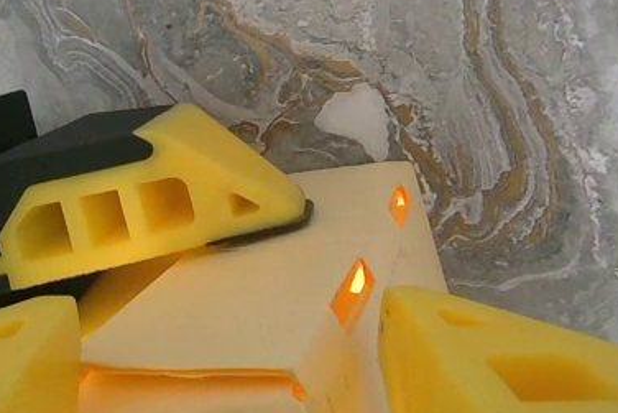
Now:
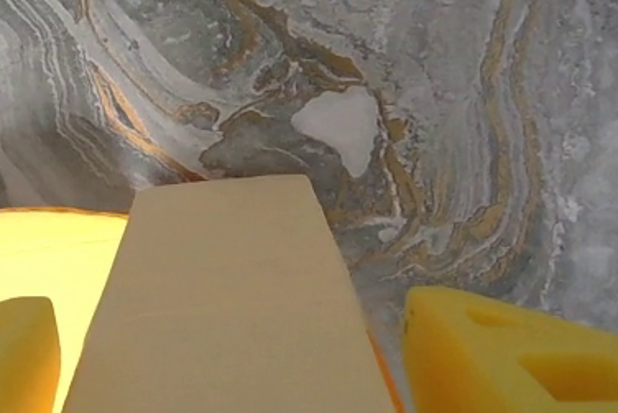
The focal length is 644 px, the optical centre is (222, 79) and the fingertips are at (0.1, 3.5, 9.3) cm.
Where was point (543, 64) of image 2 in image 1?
[522, 28]
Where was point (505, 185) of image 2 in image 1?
[520, 147]
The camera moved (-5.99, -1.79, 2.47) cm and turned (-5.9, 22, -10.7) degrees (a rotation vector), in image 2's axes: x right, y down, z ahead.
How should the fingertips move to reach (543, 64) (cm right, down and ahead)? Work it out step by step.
Match in image 1: (522, 28)
Lens distortion: small
Corrected for the turn = (522, 28) rotated by (5.9, -22, 10.7) degrees = (268, -2)
Disparity in x = 268 - 543 = -275 px
Pixels from centre = 268 - 222 = 46 px
Depth = (focal length × move right - pixels from centre × move ahead) / disparity = (644 × (-5.99) - 46 × 2.47) / (-275) = (-3857.56 - 113.62) / (-275) = -3971.18 / (-275) = 14.4 cm
Right of the camera = (x - centre x) × depth / focal length = (543 - 222) × 14.4 / 644 = 7.2 cm
Down from the camera = (y - centre y) × depth / focal length = (64 - 79) × 14.4 / 644 = -0.3 cm
From the fingertips = (right, down, depth) - fingertips = (7.2, -0.3, 14.4) - (0.1, 3.5, 9.3) = (7.1, -3.8, 5.1) cm
Between the fingers? no
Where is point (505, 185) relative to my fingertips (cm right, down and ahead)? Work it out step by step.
Match in image 1: (520, 147)
Lens distortion: small
Corrected for the turn = (520, 147) rotated by (5.9, -22, 10.7) degrees = (244, 104)
Disparity in x = 244 - 505 = -261 px
Pixels from centre = 244 - 222 = 22 px
Depth = (focal length × move right - pixels from centre × move ahead) / disparity = (644 × (-5.99) - 22 × 2.47) / (-261) = (-3857.56 - 54.34) / (-261) = -3911.9 / (-261) = 15.0 cm
Right of the camera = (x - centre x) × depth / focal length = (505 - 222) × 15.0 / 644 = 6.6 cm
Down from the camera = (y - centre y) × depth / focal length = (185 - 79) × 15.0 / 644 = 2.5 cm
From the fingertips = (right, down, depth) - fingertips = (6.6, 2.5, 15.0) - (0.1, 3.5, 9.3) = (6.5, -1.0, 5.7) cm
Between the fingers? no
